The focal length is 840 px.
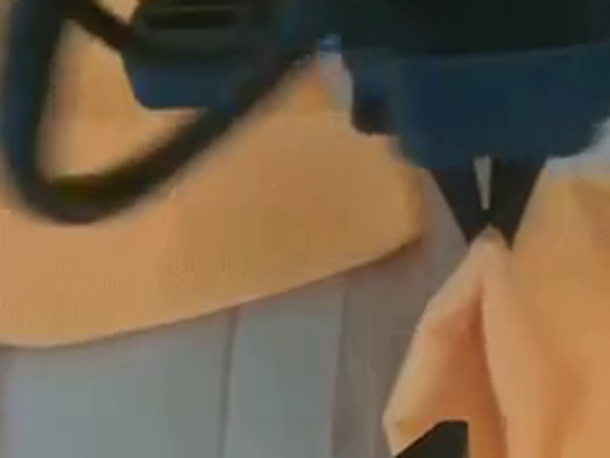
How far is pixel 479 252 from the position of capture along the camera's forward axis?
27.1 centimetres

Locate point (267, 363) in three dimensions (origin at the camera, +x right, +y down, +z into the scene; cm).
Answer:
(-1.4, 5.6, 35.7)

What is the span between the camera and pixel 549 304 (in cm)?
31.8

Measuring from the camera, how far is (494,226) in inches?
10.64

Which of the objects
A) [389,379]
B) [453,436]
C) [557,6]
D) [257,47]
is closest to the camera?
[453,436]

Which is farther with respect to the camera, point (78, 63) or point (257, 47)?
point (78, 63)

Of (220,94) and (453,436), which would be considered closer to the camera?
(453,436)

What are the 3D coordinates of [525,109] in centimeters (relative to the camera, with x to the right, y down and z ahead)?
(4.8, -2.6, 18.2)

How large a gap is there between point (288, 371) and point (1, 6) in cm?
24.1

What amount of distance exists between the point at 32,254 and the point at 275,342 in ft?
0.354

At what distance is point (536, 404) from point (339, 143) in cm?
13.6

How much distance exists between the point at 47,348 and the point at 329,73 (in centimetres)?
17.0

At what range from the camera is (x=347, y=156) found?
1.176 ft

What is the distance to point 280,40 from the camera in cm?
22.0

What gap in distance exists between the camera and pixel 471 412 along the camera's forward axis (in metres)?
0.308

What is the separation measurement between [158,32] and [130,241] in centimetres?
16.2

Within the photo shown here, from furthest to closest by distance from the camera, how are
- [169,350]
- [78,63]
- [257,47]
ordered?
[78,63] > [169,350] > [257,47]

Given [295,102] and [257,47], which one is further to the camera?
[295,102]

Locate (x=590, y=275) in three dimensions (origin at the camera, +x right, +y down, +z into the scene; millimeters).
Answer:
(113, 18, 322)

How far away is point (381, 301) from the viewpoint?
0.354 metres

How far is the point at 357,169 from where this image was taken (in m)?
0.356

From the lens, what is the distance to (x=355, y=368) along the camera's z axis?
347 millimetres

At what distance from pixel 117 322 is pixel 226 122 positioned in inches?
6.39
